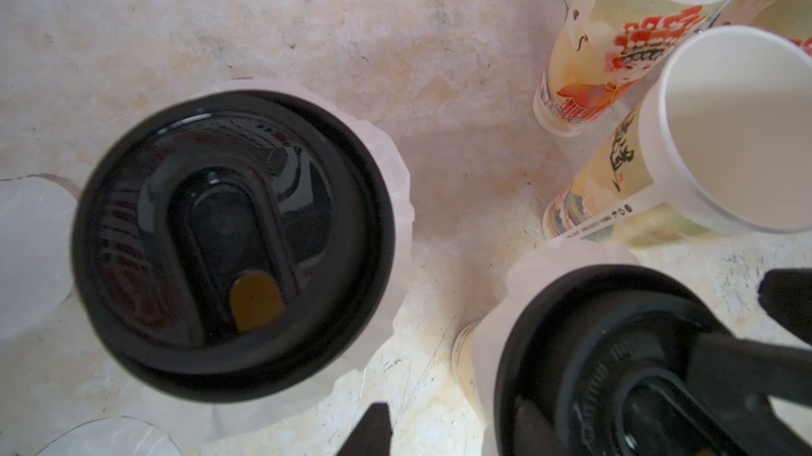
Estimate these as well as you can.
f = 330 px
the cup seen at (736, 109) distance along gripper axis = 0.12 meters.
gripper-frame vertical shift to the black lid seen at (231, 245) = Up 0.04 meters.
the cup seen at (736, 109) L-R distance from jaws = Right 0.15 meters.
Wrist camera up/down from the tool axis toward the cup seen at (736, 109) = Up.
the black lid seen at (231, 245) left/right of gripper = Left.
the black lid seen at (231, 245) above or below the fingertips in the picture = Above.
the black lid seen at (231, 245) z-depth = 0.09 meters.
